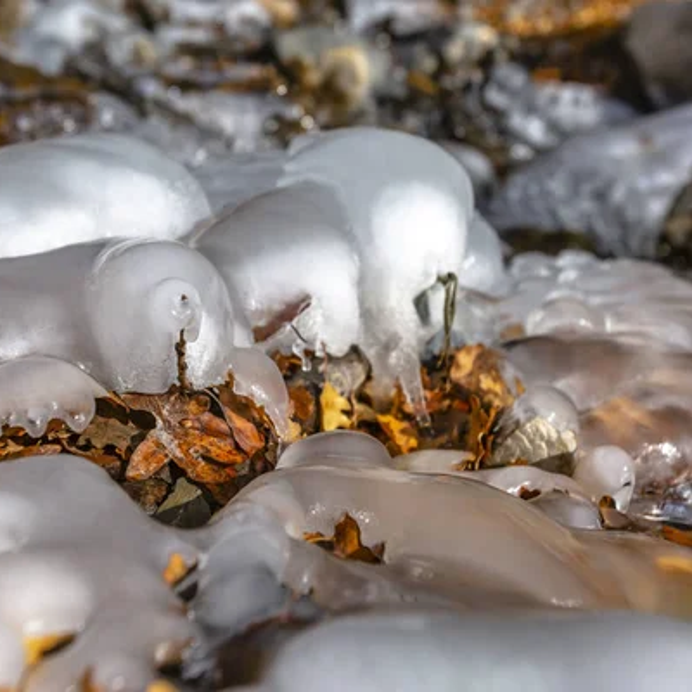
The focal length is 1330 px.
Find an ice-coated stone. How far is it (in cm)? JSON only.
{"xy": [393, 232], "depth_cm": 78.4}
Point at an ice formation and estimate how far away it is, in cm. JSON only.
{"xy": [445, 542], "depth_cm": 56.1}
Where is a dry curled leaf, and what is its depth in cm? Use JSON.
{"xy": [348, 542], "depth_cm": 57.4}
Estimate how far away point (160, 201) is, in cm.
77.3
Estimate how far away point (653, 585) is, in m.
0.560
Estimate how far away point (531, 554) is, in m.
0.553
